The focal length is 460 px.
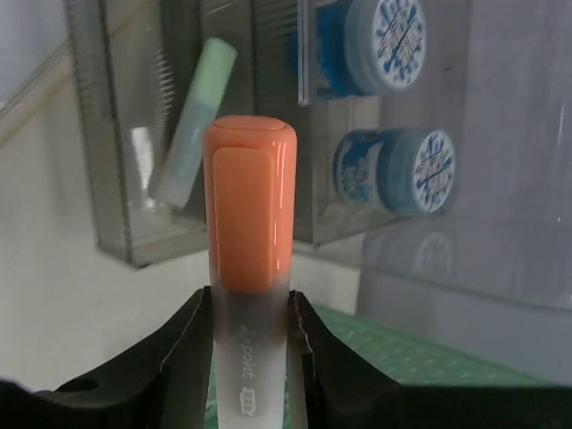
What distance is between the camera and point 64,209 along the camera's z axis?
1.075 feet

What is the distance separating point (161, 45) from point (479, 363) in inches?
14.64

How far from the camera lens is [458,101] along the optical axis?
18.86 inches

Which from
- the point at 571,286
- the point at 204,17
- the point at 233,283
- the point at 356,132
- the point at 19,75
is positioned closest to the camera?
the point at 233,283

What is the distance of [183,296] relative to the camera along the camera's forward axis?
0.410m

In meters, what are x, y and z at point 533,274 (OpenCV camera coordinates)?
(0.247, 0.060, 0.461)

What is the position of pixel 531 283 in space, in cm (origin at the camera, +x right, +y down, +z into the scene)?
(24.5, 7.0, 46.2)

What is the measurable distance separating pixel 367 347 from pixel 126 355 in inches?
14.66

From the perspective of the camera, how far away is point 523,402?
1.27 inches

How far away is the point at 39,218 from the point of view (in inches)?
12.43

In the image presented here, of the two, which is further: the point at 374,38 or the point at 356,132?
the point at 356,132

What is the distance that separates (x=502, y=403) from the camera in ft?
0.106

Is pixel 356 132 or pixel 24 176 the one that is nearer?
pixel 24 176

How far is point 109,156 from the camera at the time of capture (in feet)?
0.833

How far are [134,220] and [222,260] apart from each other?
266 millimetres

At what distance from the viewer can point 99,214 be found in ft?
0.920

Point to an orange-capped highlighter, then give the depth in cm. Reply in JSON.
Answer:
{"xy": [249, 218], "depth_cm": 11.8}

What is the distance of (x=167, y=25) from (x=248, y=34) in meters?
0.091
